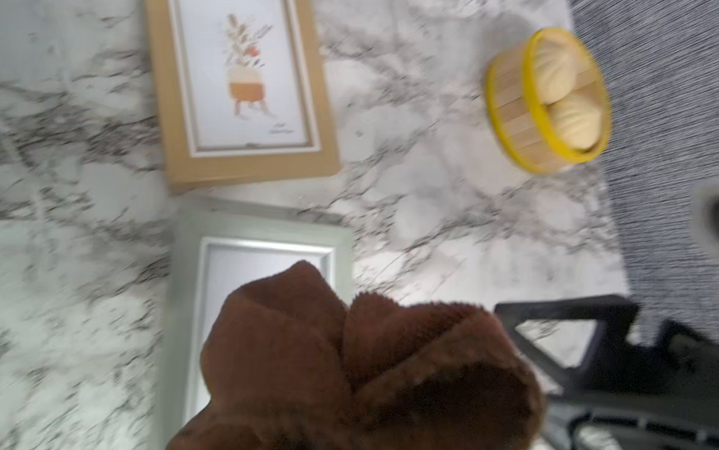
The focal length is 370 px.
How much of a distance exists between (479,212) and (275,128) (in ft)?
0.820

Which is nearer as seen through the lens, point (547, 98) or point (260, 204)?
point (260, 204)

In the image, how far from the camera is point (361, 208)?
354 millimetres

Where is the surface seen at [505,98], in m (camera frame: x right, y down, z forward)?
(0.168, -0.137, 0.435)

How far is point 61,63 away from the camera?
0.234 m

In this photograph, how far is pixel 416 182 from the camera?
392 mm

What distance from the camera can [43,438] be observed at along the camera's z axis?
21.8 centimetres

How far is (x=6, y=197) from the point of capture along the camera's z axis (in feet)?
0.706

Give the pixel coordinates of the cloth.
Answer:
(345,375)

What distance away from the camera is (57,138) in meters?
0.231

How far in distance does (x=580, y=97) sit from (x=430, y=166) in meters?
0.215

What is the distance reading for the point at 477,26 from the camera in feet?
1.559

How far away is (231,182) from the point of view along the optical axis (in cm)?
28.6

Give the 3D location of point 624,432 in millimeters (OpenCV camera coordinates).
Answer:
(112, 82, 176)

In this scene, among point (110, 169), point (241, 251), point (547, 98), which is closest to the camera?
point (110, 169)

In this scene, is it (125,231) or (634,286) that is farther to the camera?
(634,286)

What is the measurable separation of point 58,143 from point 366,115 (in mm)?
252

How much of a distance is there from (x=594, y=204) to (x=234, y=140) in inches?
20.30
